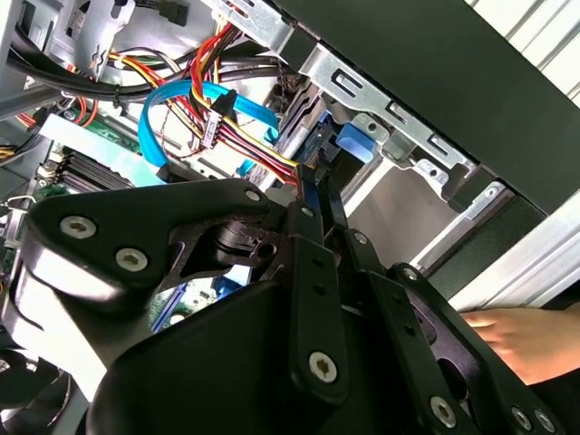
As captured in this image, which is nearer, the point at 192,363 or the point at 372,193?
the point at 192,363

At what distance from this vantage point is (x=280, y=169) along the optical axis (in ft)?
0.53

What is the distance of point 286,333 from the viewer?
0.236 feet

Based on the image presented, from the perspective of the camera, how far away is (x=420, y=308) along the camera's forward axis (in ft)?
0.36

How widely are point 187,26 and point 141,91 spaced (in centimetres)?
6.8

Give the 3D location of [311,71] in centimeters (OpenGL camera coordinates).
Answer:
(0.8, 5.3, -13.0)

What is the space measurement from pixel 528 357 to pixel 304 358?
1.374ft

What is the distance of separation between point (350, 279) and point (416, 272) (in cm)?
3.0

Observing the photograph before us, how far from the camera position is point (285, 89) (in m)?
0.26

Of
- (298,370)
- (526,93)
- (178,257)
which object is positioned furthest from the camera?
(526,93)

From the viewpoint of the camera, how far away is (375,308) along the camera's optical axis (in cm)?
9.2

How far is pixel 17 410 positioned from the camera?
304 millimetres

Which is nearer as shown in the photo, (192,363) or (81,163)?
(192,363)

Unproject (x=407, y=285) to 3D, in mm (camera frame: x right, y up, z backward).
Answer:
(37, -22, -112)

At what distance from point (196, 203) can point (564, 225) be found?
395 mm

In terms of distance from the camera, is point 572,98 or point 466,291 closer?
point 572,98

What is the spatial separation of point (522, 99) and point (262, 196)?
4.04 inches

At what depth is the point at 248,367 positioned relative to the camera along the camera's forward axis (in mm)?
66

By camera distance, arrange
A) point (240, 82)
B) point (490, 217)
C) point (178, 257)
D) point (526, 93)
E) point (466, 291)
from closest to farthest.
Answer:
point (178, 257), point (526, 93), point (490, 217), point (240, 82), point (466, 291)

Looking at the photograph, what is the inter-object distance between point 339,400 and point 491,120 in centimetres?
12.1

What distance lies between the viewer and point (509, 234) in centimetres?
15.6

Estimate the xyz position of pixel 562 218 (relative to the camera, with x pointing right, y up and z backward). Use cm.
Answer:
(27.0, -0.3, -34.9)

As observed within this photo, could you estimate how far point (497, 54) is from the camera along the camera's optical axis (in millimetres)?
123
